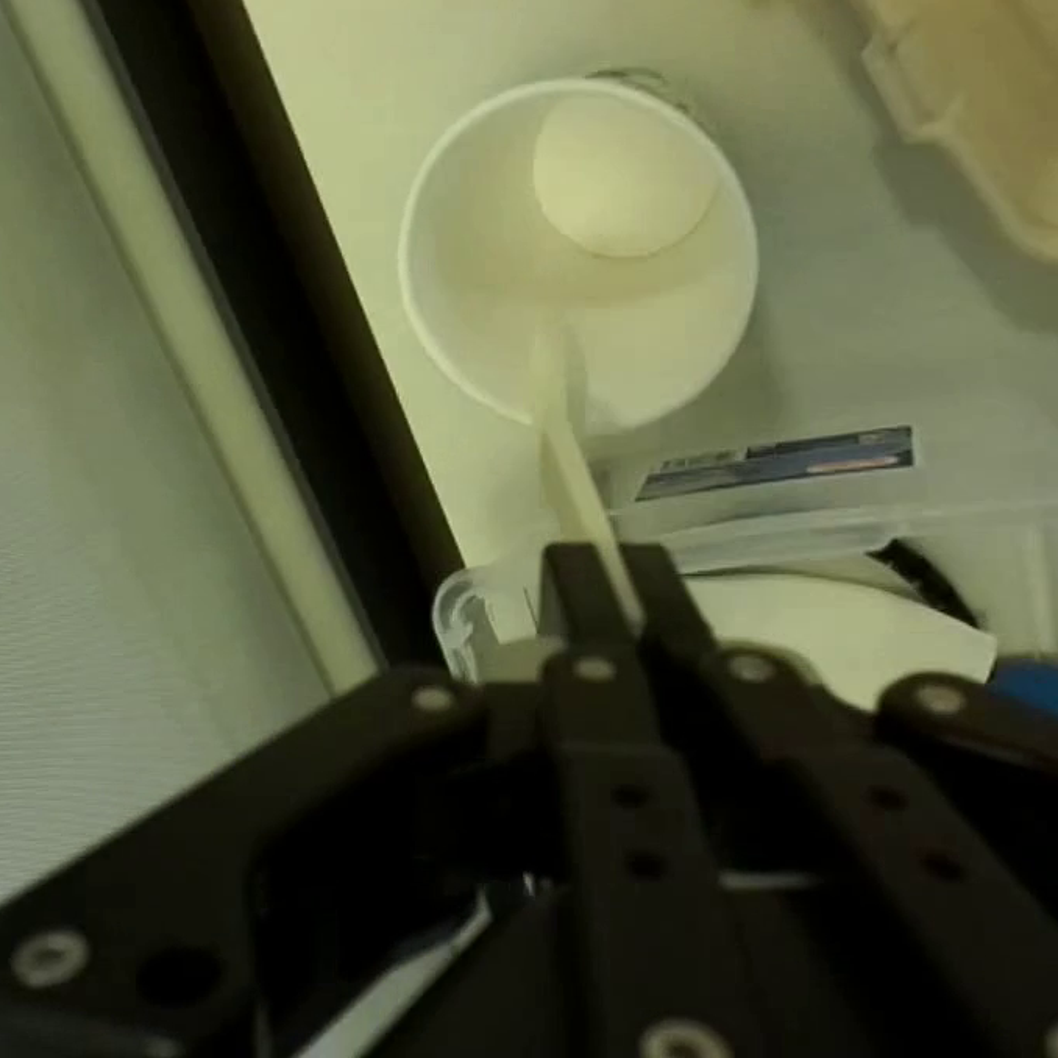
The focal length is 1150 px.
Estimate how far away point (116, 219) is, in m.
0.45
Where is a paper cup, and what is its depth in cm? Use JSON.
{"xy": [492, 267], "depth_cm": 34.0}
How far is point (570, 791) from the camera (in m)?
0.10
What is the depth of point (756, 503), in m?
0.37
